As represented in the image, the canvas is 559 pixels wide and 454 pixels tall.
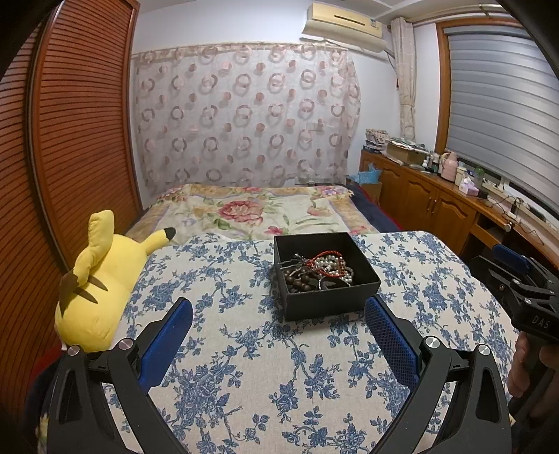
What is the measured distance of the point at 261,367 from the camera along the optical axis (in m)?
0.21

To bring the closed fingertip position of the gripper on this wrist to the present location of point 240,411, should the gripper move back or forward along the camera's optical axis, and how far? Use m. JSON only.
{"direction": "forward", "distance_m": 0.036}

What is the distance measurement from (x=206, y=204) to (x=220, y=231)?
366 mm

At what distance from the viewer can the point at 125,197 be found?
0.99 meters

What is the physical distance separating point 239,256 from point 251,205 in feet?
3.01

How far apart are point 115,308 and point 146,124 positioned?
78.79 inches

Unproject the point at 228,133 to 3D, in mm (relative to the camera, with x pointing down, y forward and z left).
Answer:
(-1008, 1874, 489)

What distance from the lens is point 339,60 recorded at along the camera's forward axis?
159.7cm

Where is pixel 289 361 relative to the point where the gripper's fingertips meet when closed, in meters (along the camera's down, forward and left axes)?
(0.111, 0.093, -0.012)

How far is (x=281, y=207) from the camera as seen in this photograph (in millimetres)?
1266

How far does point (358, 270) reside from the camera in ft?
1.05

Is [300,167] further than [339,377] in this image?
Yes

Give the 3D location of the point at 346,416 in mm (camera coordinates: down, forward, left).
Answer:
(188, 160, -70)

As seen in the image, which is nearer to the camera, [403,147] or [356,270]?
[356,270]

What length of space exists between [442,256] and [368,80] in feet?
7.51

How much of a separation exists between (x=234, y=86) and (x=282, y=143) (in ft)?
2.51

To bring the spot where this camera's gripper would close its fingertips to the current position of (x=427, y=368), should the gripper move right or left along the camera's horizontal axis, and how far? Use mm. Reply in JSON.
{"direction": "right", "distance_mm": 50}

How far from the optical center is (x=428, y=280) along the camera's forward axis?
334 mm

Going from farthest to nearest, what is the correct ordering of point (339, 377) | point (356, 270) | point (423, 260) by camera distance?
point (423, 260) > point (356, 270) > point (339, 377)

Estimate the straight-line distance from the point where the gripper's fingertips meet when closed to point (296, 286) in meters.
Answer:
0.18

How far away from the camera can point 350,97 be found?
5.985 feet

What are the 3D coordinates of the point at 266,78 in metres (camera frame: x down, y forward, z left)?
(-1.522, 1.650, 0.119)

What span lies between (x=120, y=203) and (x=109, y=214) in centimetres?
58.4

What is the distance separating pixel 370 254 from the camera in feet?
1.32

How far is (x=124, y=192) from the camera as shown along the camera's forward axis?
0.97 metres

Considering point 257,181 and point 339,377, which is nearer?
point 339,377

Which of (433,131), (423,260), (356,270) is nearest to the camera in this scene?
(356,270)
